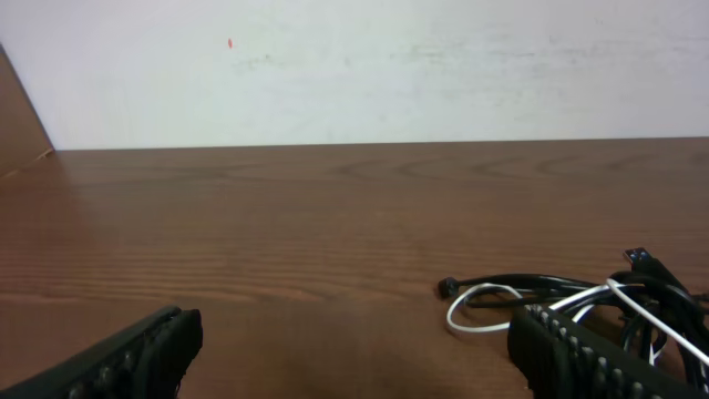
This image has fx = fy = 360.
Prompt: Can you see whether the surface at (453, 177) or the surface at (503, 215) is farther from the camera? Answer in JSON.
Response: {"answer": "surface at (453, 177)"}

Prompt: Taking the surface at (435, 180) as the reference, how far behind it is the surface at (338, 101) in depth, in inches? Answer in JSON.
Response: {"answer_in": 3.1}

Prompt: I'm wondering how far the surface at (681, 30) is from the surface at (453, 177). Use inches. Answer in JSON.
Response: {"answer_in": 15.2}

Prompt: checking depth order, the surface at (681, 30) or the surface at (98, 146) nearer the camera? Answer in JSON.
Response: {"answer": "surface at (681, 30)"}

